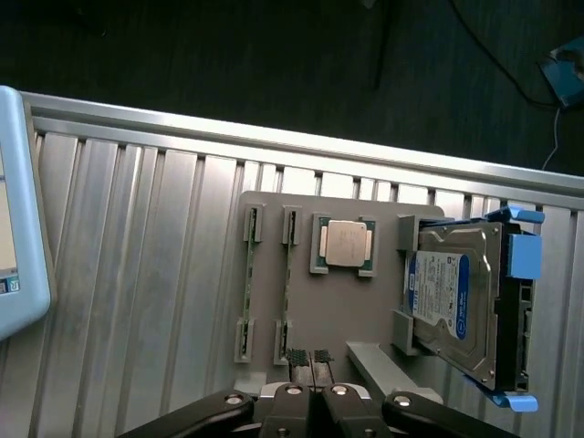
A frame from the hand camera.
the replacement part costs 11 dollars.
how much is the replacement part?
11 dollars

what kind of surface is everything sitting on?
a ribbed silver metal surface

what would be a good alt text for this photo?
a robot gripper reaches over a grey fixture holding computer parts on a ribbed metal surface.

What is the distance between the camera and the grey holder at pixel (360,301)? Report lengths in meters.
0.356 m

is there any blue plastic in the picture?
yes, there is

